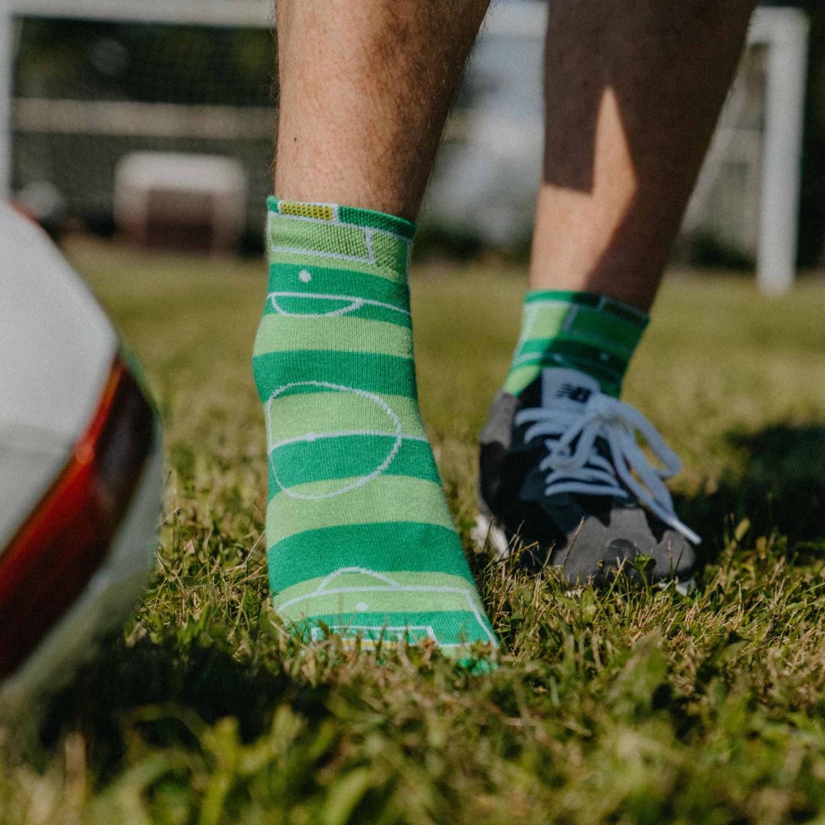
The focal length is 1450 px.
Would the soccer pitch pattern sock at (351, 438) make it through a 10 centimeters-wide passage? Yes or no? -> Yes.
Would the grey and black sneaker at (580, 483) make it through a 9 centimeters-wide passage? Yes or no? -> No.
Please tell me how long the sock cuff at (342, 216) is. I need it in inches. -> 3.2 inches.
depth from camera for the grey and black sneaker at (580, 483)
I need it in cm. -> 87.6 centimeters.
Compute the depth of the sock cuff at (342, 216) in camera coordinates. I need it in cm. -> 77.8 centimeters.
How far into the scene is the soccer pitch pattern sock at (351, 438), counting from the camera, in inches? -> 30.8 inches.
